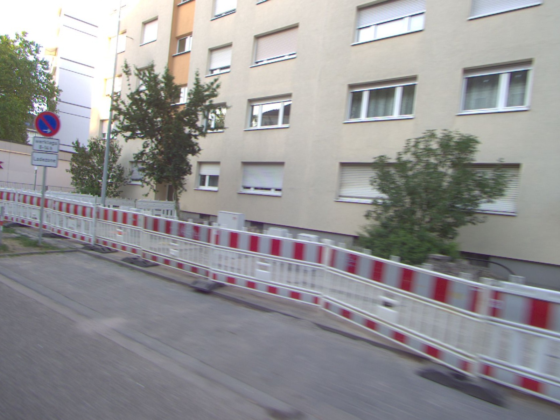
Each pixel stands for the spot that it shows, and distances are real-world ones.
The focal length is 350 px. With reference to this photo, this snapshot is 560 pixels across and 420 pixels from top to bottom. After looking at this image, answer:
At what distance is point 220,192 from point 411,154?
928 cm

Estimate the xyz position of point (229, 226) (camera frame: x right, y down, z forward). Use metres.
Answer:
(-1.49, 0.47, 10.24)

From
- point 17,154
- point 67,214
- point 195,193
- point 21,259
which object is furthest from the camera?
point 17,154

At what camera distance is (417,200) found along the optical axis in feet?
27.2

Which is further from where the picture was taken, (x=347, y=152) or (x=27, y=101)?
(x=27, y=101)

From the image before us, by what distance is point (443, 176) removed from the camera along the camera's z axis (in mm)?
9621

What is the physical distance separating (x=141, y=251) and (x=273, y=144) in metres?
8.60

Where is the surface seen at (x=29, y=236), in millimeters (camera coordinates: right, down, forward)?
(-7123, 728, 9695)

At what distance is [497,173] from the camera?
8.45 m

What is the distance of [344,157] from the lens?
12706 mm

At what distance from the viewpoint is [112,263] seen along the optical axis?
24.3 ft

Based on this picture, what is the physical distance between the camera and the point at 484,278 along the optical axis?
929 cm

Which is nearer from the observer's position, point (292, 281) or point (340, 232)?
point (292, 281)

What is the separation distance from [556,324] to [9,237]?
11.3 metres

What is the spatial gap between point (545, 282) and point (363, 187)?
5.77 metres

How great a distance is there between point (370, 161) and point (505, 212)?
425cm

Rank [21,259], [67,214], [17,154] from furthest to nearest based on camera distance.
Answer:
[17,154] → [67,214] → [21,259]

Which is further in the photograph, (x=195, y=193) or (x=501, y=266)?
(x=195, y=193)

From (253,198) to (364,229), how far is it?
6487mm

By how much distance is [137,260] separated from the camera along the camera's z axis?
24.0 ft

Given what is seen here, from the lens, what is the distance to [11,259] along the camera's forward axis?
22.8 feet

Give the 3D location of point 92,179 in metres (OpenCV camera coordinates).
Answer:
(-10.89, -1.70, 19.91)

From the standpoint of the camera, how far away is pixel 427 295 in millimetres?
3831
